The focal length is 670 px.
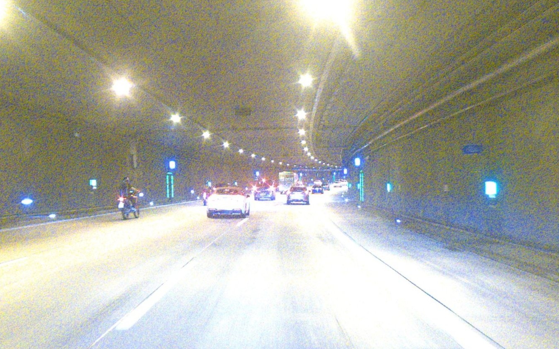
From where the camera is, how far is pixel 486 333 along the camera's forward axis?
7.11 m

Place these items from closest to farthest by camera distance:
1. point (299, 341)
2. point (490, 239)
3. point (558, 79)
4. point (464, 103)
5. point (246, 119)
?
point (299, 341)
point (558, 79)
point (490, 239)
point (464, 103)
point (246, 119)

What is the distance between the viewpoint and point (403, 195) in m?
31.7

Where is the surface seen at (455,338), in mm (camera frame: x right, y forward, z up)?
(1778, 6779, -1582)

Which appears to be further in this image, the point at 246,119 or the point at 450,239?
the point at 246,119

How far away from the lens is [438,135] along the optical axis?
24018mm

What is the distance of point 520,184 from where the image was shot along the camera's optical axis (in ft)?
51.9

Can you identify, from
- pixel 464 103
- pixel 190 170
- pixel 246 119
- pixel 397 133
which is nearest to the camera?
pixel 464 103

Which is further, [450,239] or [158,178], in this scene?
[158,178]

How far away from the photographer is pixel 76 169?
3392 cm

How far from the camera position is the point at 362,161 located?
54.2 meters

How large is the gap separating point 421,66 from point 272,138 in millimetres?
33668

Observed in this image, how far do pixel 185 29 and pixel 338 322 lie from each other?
10.3 meters

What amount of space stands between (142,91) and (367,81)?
838cm

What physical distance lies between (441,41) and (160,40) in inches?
298

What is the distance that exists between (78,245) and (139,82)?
360 inches

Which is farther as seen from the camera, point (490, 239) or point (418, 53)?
point (418, 53)

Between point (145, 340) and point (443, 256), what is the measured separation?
9.69 metres

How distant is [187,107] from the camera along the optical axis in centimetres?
3187

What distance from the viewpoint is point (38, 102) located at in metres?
27.5

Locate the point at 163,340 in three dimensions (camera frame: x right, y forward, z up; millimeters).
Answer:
(-1138, 6565, -1543)

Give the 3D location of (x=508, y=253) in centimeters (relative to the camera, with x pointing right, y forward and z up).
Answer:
(492, 1441, -162)

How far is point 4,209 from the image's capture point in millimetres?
25409
